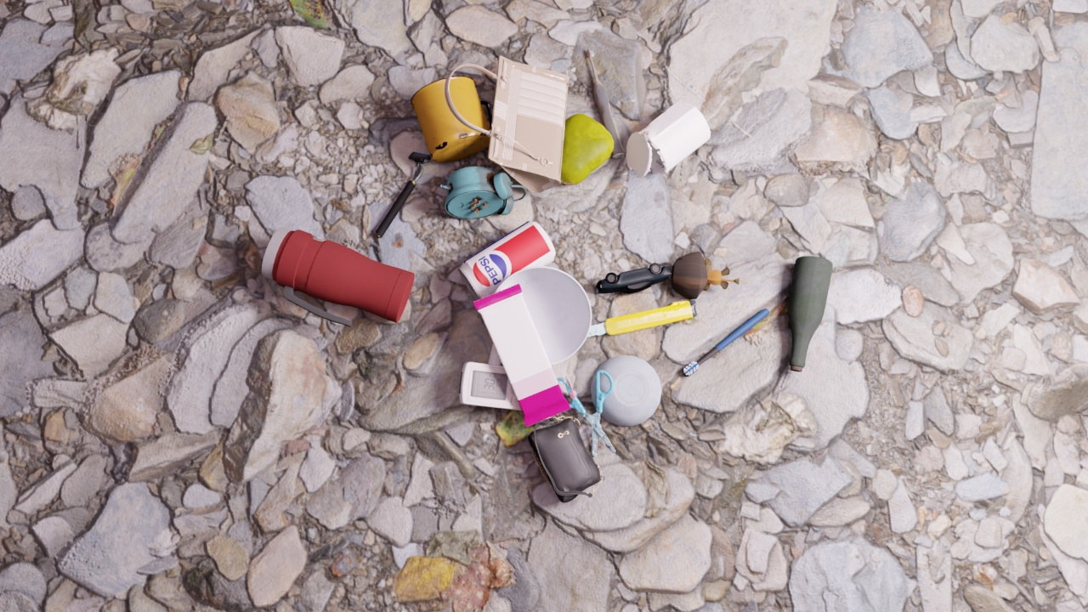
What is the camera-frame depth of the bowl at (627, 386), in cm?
114.3
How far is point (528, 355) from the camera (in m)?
1.08
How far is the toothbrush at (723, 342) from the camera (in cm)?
118.2
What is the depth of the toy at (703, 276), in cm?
117.2
